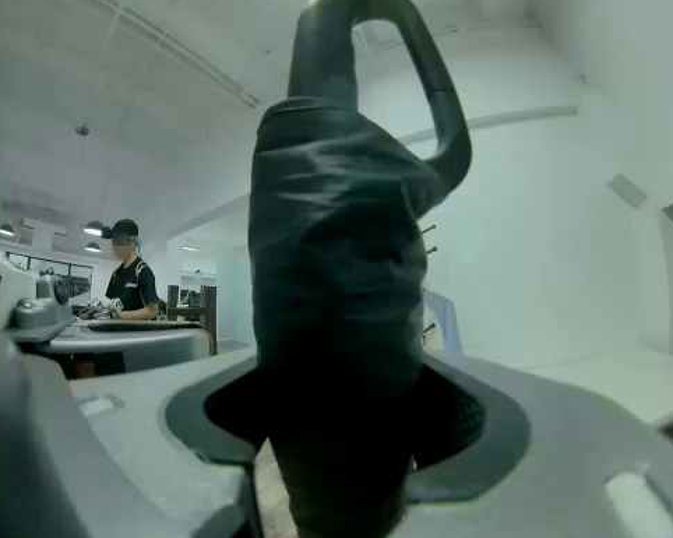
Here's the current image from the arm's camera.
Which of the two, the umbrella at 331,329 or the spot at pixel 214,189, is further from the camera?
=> spot at pixel 214,189
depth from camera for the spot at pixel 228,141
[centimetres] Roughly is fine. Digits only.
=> 246
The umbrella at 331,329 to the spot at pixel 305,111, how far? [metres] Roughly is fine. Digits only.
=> 0.07
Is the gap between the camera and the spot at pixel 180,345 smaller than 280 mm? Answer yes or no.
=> Yes
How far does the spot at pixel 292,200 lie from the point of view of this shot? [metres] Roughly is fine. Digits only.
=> 0.06
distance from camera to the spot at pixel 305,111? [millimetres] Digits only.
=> 63
